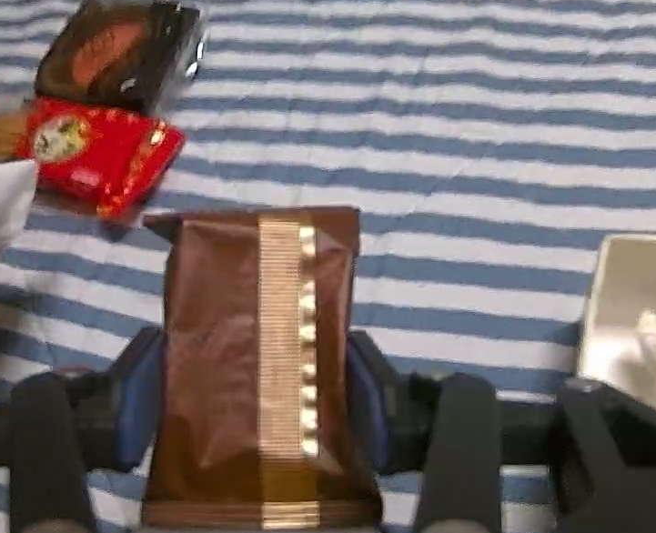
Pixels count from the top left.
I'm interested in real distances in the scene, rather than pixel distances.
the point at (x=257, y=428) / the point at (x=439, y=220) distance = 18 centimetres
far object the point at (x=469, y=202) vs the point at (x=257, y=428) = The point at (x=469, y=202)
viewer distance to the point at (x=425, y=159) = 30 centimetres
